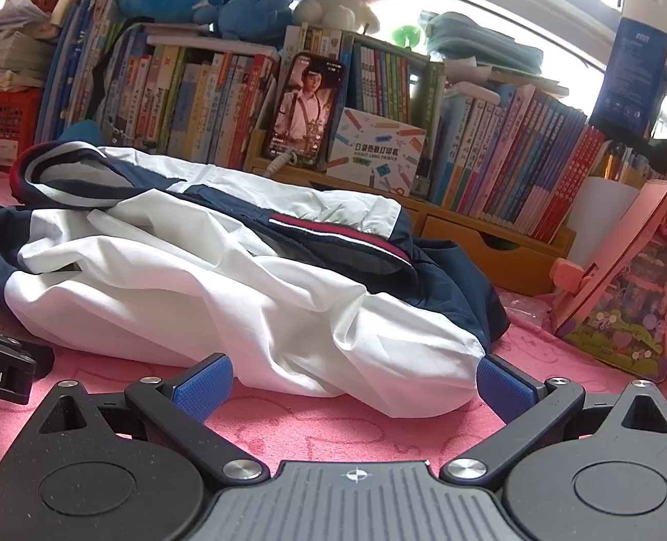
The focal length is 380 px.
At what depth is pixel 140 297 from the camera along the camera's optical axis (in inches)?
7.28

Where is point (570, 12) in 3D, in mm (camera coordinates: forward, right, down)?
(516, 461, -515)

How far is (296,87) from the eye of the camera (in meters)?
0.488

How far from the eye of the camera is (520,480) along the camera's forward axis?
0.159 ft

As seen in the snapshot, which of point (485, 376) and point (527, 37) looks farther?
point (527, 37)

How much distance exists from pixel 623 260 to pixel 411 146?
11.90 inches

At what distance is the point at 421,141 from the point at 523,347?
0.940 ft

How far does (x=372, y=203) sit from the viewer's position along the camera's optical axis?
33.7 centimetres

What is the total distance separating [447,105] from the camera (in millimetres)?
495

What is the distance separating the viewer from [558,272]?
421 millimetres

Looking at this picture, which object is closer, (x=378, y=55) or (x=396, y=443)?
(x=396, y=443)

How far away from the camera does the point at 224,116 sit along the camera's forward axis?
49.2 centimetres

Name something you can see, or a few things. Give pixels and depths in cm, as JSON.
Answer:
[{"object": "box", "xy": [376, 149], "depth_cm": 47.6}, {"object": "phone", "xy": [307, 107], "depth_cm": 49.4}]

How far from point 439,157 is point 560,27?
437mm

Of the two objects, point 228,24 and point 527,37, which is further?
point 527,37

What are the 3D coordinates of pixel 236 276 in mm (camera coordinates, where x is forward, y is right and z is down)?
(207, -54, 4)

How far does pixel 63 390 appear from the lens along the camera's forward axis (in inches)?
2.90

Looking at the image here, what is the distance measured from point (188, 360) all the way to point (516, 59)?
62.2 centimetres
